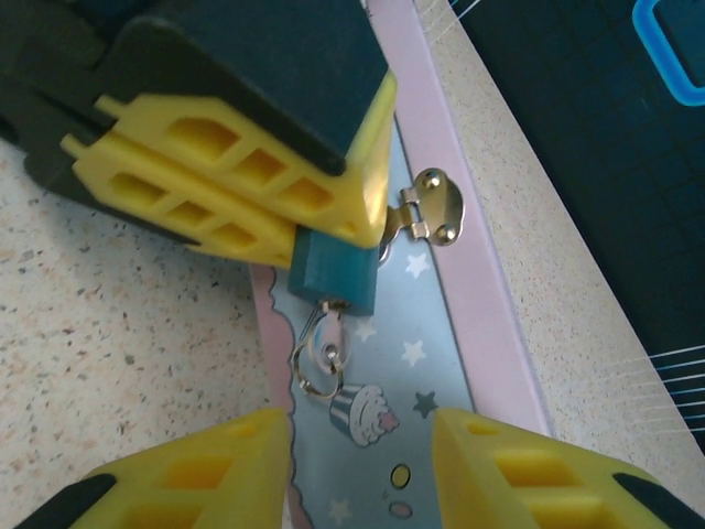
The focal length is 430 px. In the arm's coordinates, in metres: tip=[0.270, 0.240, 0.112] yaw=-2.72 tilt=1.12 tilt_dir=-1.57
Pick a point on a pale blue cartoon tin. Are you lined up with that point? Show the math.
Pale blue cartoon tin: at (430, 364)
Where the gripper would land if lowered vertically: (187, 461)
Gap right in the picture ≈ 0.021 m
Gap up in the picture ≈ 0.018 m
Picture right, in the arm's axes = (cos(yaw), sin(yaw)) = (cos(-2.72), sin(-2.72)) = (-0.912, -0.409)
Picture up, in the arm's axes = (-sin(yaw), cos(yaw)) = (0.409, -0.912)
Move = gap right × picture right + gap up × picture up = 0.021 × (-0.912, -0.409) + 0.018 × (0.409, -0.912) = (-0.012, -0.025) m
Goal = tip + move = (0.270, 0.240) + (-0.012, -0.025) = (0.258, 0.215) m
Length of the move = √((-0.012)² + (-0.025)²) = 0.028 m
Lined up (within 0.02 m)? 0.028 ≥ 0.02, so no
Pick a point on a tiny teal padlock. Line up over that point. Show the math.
Tiny teal padlock: at (336, 270)
Where the gripper would land if lowered vertically: (187, 461)
Gap right in the picture ≈ -0.010 m, after correcting for the viewing angle (in raw pixels, the point is right of the landing spot)
Gap up in the picture ≈ 0.035 m
Picture right, in the arm's axes = (cos(yaw), sin(yaw)) = (cos(-2.72), sin(-2.72)) = (-0.912, -0.409)
Picture up, in the arm's axes = (-sin(yaw), cos(yaw)) = (0.409, -0.912)
Move = gap right × picture right + gap up × picture up = -0.010 × (-0.912, -0.409) + 0.035 × (0.409, -0.912) = (0.023, -0.028) m
Goal = tip + move = (0.270, 0.240) + (0.023, -0.028) = (0.293, 0.212) m
Length of the move = √(0.023² + (-0.028)²) = 0.036 m
Lined up before the move (within 0.02 m)? 0.036 ≥ 0.02, so no
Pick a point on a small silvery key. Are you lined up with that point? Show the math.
Small silvery key: at (332, 334)
Where the gripper would land if lowered vertically: (187, 461)
Gap right in the picture ≈ 0.005 m
Gap up in the picture ≈ 0.028 m
Picture right, in the arm's axes = (cos(yaw), sin(yaw)) = (cos(-2.72), sin(-2.72)) = (-0.912, -0.409)
Picture up, in the arm's axes = (-sin(yaw), cos(yaw)) = (0.409, -0.912)
Move = gap right × picture right + gap up × picture up = 0.005 × (-0.912, -0.409) + 0.028 × (0.409, -0.912) = (0.007, -0.028) m
Goal = tip + move = (0.270, 0.240) + (0.007, -0.028) = (0.277, 0.212) m
Length of the move = √(0.007² + (-0.028)²) = 0.029 m
Lined up (within 0.02 m)? 0.029 ≥ 0.02, so no
